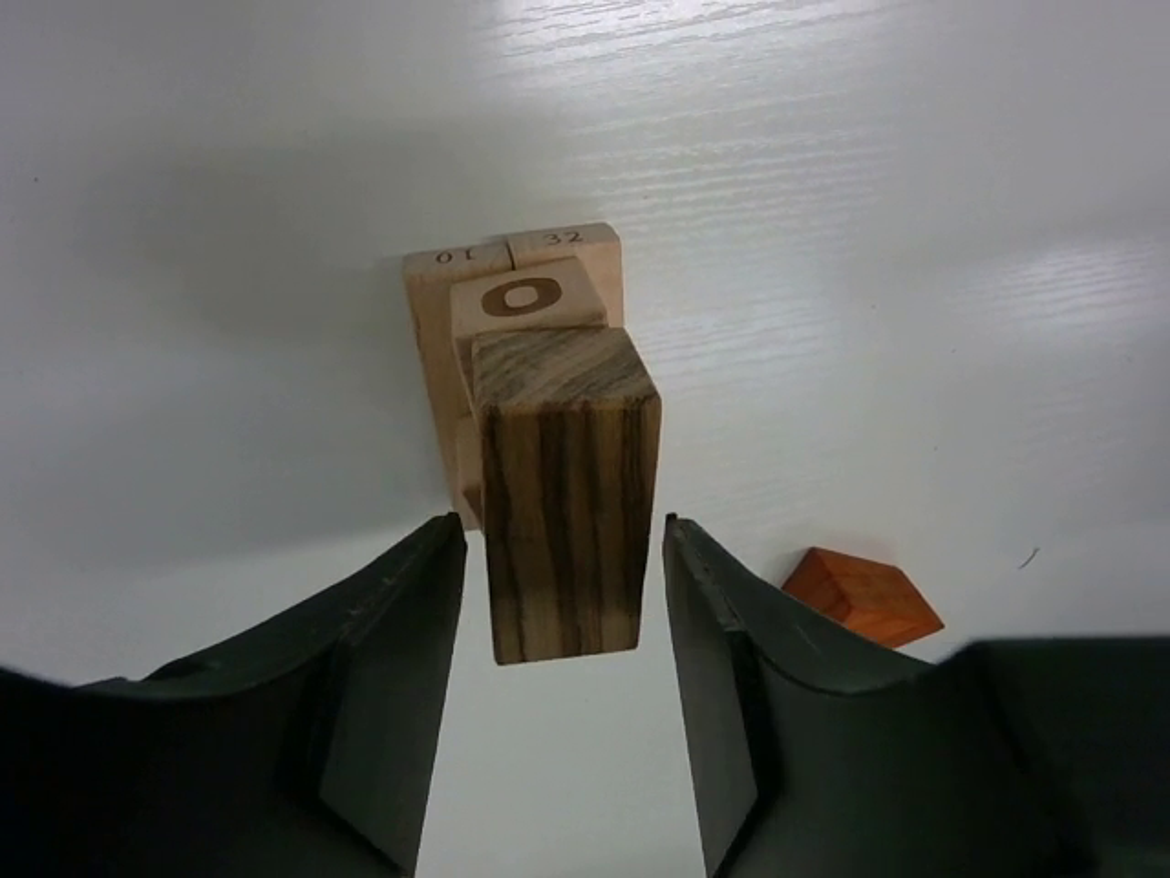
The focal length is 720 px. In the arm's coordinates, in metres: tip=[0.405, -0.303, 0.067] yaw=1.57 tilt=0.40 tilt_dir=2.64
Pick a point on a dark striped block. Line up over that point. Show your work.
Dark striped block: at (565, 514)
Where the gripper would land: (559, 528)
Gap right in the picture ~ -0.002 m
Gap up in the picture ~ 0.018 m
Picture right, in the arm's axes = (cos(yaw), sin(yaw)) = (cos(1.57), sin(1.57)) = (0.001, 1.000)
Picture up, in the arm's axes = (-sin(yaw), cos(yaw)) = (-1.000, 0.001)
Move = gap right * picture right + gap up * picture up = -0.002 * (0.001, 1.000) + 0.018 * (-1.000, 0.001) = (-0.018, -0.002) m
Goal = tip + move = (0.405, -0.303) + (-0.018, -0.002) = (0.387, -0.305) m
Distance to move = sqrt((-0.018)**2 + (-0.002)**2) = 0.018 m
Lined up before the move (within 0.02 m)? 0.018 < 0.02, so yes
